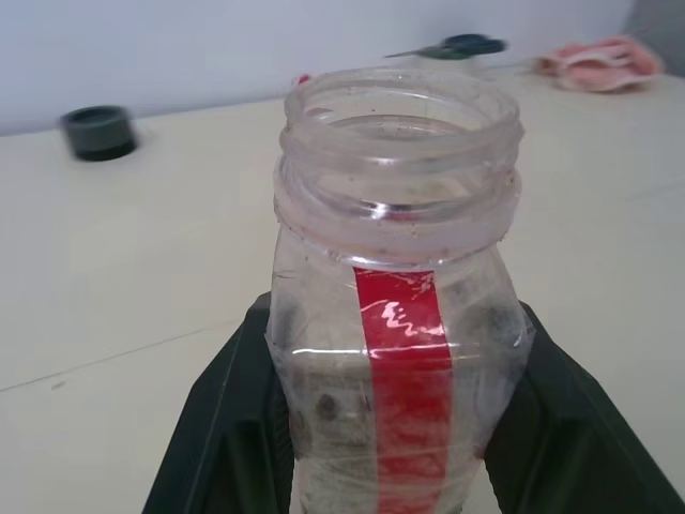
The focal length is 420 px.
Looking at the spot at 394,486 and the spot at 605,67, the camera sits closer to the spot at 394,486.
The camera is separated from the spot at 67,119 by 41 centimeters.
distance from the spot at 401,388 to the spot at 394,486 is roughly 2 centimeters
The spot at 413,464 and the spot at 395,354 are 2 centimeters apart.
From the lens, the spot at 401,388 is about 6 centimeters away.
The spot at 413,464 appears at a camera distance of 7 centimeters.
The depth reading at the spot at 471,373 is 6 centimeters.
